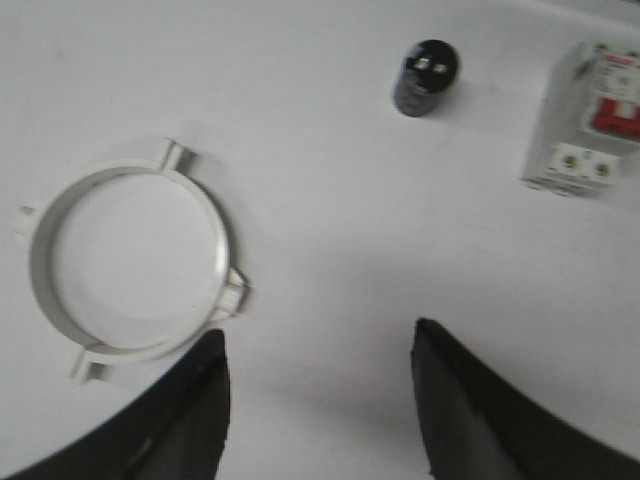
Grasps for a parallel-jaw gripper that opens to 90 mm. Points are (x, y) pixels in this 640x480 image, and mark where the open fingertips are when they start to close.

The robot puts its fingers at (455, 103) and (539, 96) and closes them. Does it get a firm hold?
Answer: No

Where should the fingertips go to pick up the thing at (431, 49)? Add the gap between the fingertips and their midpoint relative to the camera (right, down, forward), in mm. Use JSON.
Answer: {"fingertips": [[383, 66], [459, 108]], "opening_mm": 52, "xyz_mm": [63, -85, 298]}

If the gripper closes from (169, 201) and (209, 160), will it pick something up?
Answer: Yes

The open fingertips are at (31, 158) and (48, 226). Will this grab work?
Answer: No

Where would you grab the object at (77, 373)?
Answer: [[123, 380], [127, 329]]

